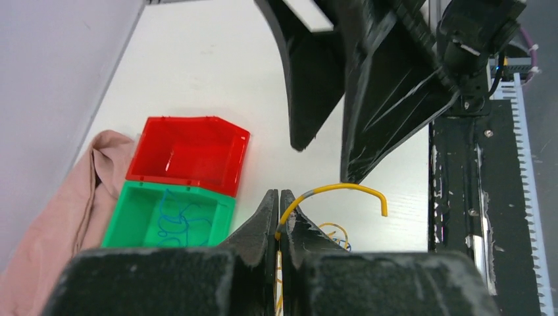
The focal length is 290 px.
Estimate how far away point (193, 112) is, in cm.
58.6
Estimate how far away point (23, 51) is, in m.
0.536
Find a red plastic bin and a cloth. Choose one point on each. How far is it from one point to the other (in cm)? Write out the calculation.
Red plastic bin: at (191, 151), depth ≈ 54.9 cm
Cloth: at (66, 230), depth ≈ 47.8 cm
Gap in the image plane ≈ 23.4 cm
Depth gap = 54.9 - 47.8 = 7.1 cm
Straight-line distance = √(gap in the image plane² + depth gap²) = √(23.4² + 7.1²) = 24.5 cm
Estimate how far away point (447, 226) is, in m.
0.398
